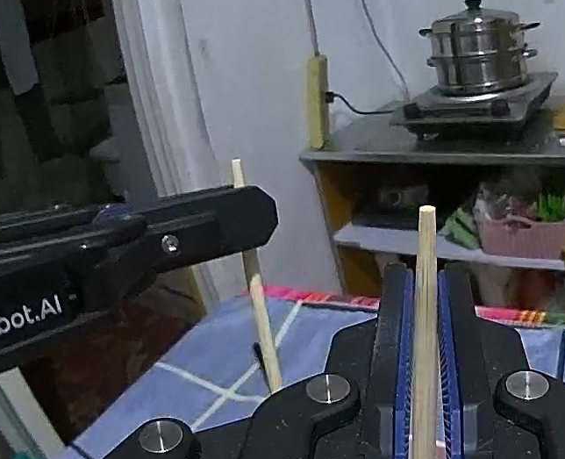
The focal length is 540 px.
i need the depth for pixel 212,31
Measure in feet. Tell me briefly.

Roughly 3.8 feet from the viewpoint.

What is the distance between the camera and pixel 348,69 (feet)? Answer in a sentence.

It's about 4.8 feet away.

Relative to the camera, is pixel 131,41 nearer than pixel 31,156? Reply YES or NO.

YES

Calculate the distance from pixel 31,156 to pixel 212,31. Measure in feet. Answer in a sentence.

My estimate is 8.3 feet.

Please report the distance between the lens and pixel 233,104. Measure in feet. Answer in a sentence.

It's about 4.0 feet away.

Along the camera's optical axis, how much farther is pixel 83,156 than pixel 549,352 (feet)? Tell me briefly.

9.8 feet more distance.

